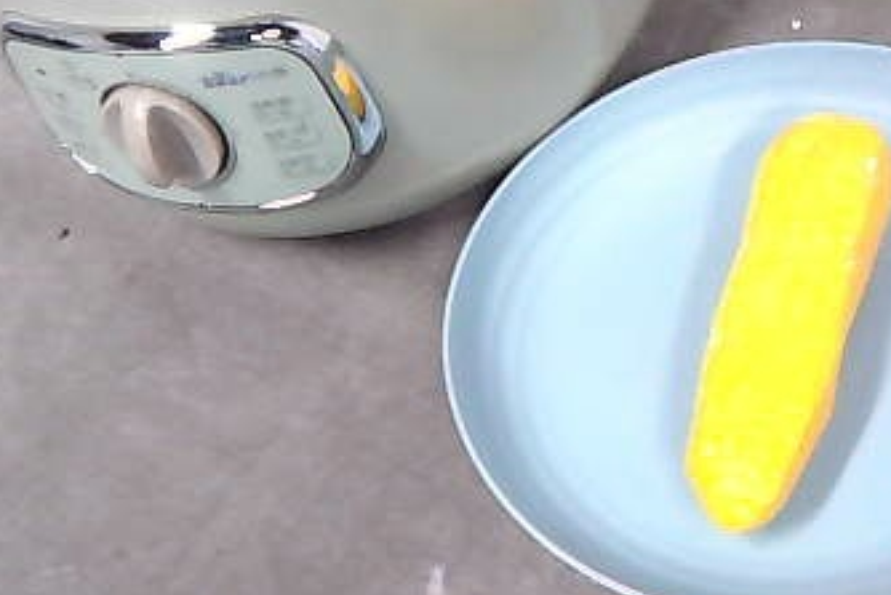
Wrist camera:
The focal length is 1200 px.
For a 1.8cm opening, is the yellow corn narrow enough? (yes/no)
No.
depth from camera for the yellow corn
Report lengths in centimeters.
35.0cm.
